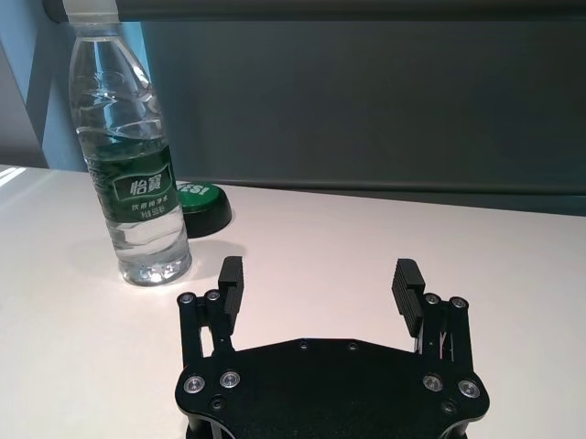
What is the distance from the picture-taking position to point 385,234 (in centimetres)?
39.0

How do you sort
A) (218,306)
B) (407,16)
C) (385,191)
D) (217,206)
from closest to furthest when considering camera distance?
(218,306) → (217,206) → (407,16) → (385,191)

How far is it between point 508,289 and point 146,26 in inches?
35.80

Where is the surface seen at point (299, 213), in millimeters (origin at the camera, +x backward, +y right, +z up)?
(-432, 6, 12)

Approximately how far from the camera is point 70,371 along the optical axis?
0.24m

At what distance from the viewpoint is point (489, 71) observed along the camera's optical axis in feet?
2.14

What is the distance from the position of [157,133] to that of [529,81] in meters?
0.69

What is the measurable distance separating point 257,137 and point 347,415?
837 mm

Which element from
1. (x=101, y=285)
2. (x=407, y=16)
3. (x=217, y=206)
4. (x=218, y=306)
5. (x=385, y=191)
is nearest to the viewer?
(x=218, y=306)

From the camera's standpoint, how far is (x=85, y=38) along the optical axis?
23.5cm

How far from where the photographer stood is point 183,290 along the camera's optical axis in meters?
0.31

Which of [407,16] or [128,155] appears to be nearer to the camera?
[128,155]

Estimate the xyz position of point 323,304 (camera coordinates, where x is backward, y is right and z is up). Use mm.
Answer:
(-298, 24, -67)

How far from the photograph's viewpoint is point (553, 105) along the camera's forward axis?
0.68 m

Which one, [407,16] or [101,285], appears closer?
[101,285]

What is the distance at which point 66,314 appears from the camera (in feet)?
0.94

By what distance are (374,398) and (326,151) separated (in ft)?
2.53

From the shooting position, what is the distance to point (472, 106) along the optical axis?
692mm

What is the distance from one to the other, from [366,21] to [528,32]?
0.28m

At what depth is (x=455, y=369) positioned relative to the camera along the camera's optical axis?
10.4cm

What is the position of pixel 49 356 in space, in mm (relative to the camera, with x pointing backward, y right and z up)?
(-252, -173, -94)

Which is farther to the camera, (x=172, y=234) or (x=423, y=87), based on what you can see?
(x=423, y=87)

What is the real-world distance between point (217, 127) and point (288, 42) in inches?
10.99
